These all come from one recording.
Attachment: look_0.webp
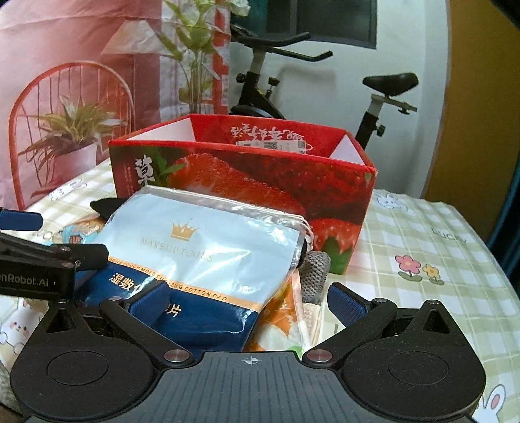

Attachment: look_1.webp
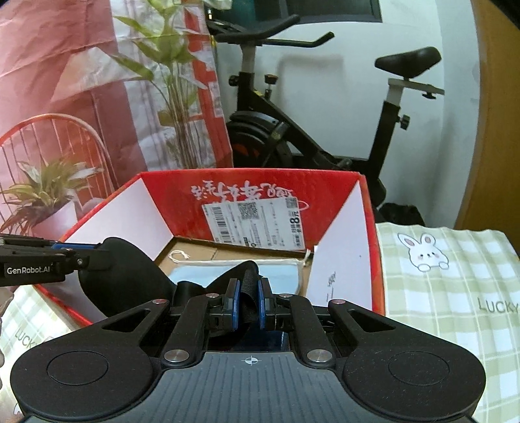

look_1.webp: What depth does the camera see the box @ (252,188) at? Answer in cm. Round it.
29 cm.
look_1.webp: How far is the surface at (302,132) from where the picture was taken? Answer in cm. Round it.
91 cm.
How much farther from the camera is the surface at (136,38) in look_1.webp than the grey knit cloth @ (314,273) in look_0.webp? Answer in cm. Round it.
29 cm.
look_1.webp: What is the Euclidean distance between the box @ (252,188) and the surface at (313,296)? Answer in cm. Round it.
14 cm.
